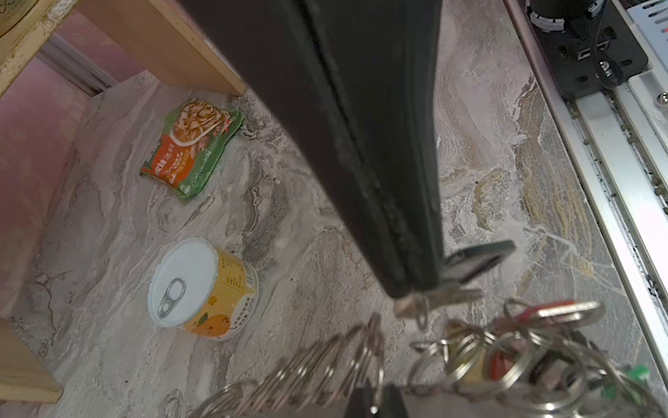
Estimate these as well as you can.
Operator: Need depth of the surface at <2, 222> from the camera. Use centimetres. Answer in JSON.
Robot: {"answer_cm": 65.8}
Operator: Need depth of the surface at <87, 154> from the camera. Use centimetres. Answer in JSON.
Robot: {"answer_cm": 70.6}
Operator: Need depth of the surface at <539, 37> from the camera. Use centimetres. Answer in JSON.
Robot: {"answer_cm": 36.4}
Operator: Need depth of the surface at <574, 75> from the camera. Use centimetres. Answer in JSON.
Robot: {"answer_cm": 33.2}
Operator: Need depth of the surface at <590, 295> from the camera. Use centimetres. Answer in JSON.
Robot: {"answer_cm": 27.5}
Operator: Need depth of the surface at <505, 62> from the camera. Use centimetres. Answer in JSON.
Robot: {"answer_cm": 38.3}
